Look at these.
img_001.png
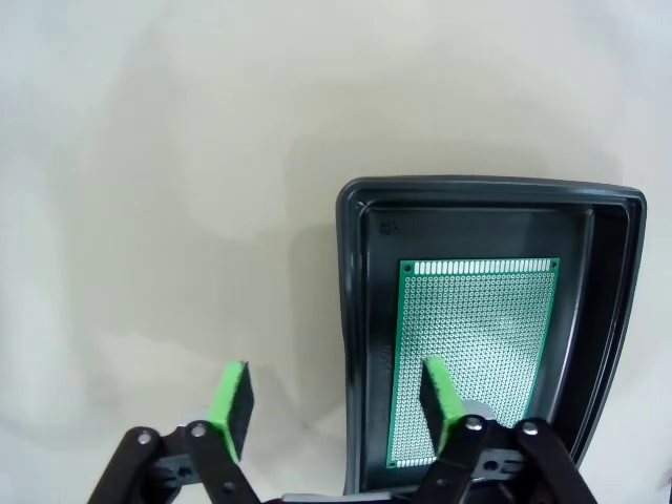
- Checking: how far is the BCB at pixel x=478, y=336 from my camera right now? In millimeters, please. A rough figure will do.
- Approx. 171 mm
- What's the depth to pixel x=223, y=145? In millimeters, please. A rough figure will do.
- Approx. 145 mm
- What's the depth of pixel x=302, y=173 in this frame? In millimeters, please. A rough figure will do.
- Approx. 149 mm
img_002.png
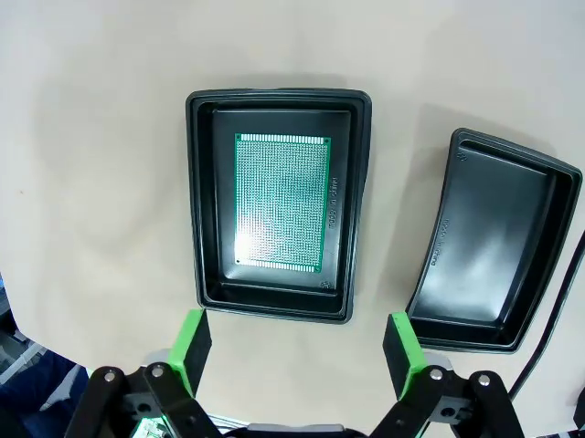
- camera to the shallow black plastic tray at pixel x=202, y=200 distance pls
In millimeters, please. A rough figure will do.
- Approx. 263 mm
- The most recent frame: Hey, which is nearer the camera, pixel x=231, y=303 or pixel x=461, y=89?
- Pixel x=461, y=89
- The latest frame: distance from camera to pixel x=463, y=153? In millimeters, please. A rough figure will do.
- Approx. 241 mm
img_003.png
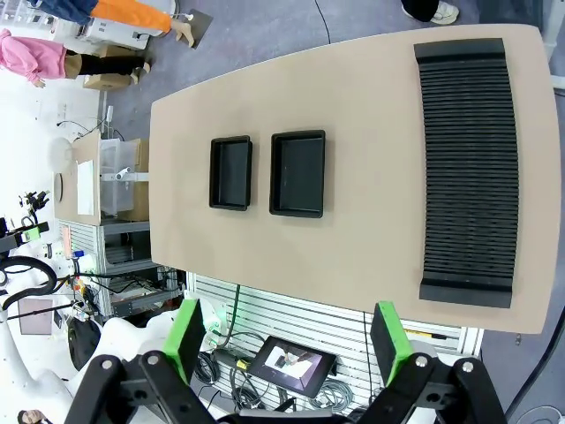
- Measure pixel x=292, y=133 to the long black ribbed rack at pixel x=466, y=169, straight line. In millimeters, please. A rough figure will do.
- Approx. 378 mm
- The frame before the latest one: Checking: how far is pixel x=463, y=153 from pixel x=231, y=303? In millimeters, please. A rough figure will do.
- Approx. 240 mm
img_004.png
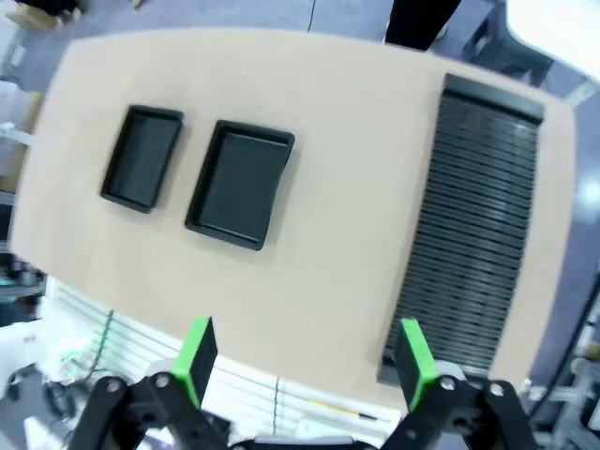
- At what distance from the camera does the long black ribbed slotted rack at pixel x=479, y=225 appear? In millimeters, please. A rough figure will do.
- Approx. 449 mm
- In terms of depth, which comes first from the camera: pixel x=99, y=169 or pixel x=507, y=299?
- Pixel x=507, y=299
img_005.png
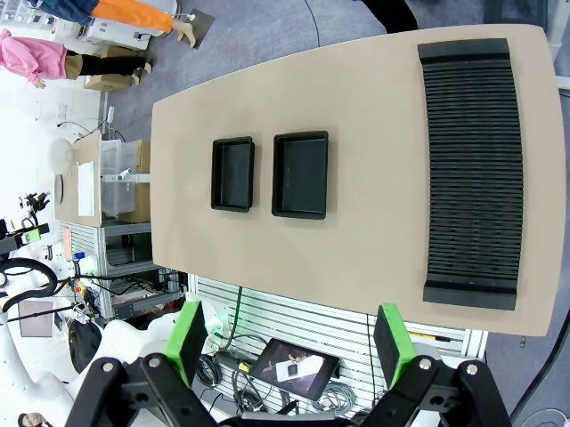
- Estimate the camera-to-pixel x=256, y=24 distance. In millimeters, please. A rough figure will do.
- Approx. 1816 mm
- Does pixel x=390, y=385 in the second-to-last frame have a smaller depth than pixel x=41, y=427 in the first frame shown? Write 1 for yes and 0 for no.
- 0
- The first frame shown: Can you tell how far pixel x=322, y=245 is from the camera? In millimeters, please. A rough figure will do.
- Approx. 157 mm
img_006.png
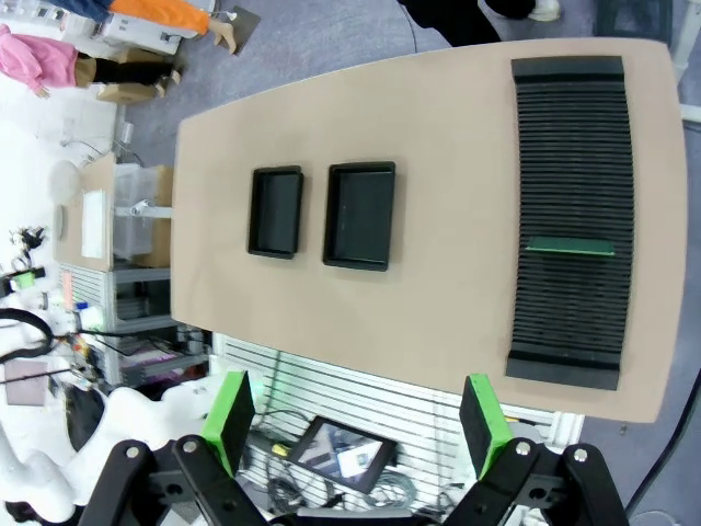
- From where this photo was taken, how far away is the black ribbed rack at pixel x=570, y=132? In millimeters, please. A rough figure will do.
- Approx. 489 mm
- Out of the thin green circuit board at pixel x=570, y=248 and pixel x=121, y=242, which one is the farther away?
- Pixel x=121, y=242
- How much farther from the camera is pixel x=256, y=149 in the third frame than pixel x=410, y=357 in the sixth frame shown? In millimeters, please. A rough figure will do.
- 111 mm
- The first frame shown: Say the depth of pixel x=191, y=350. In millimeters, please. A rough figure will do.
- Approx. 168 mm
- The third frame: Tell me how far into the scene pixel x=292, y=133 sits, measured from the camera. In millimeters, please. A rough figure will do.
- Approx. 691 mm
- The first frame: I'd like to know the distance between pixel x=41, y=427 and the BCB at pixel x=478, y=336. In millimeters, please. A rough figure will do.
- Approx. 280 mm
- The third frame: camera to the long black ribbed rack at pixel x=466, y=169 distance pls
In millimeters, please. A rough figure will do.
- Approx. 495 mm
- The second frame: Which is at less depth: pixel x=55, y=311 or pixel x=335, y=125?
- Pixel x=335, y=125
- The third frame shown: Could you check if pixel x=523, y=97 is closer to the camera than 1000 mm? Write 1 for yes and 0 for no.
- 1
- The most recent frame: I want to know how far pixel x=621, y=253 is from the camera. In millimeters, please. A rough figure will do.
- Approx. 462 mm
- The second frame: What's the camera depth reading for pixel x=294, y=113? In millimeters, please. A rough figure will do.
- Approx. 252 mm
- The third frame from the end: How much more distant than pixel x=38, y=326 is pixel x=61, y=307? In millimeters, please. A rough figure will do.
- Approx. 123 mm
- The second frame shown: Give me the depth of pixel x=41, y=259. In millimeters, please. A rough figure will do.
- Approx. 350 mm
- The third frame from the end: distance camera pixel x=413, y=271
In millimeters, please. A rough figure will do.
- Approx. 466 mm
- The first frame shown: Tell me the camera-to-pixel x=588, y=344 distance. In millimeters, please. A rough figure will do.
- Approx. 162 mm
